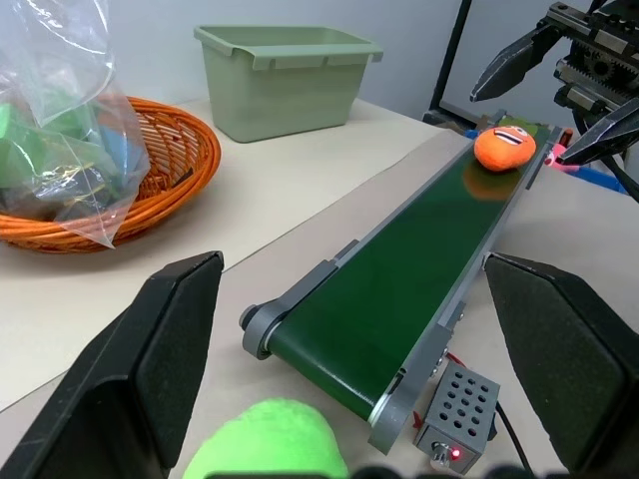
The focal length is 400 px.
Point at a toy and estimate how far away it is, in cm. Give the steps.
Position in the image: (504, 147)
Opposite edges: (476, 154), (533, 140)
Span in pixels = sqrt((533 - 476)**2 + (154 - 140)**2) = 59 px
Real span ~ 8.0 cm
Distance from the camera = focal length * real span / span in pixels = 400 * 8.0 / 59 = 54.2 cm
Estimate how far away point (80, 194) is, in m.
0.308
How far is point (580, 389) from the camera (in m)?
0.067
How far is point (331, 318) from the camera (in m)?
0.260
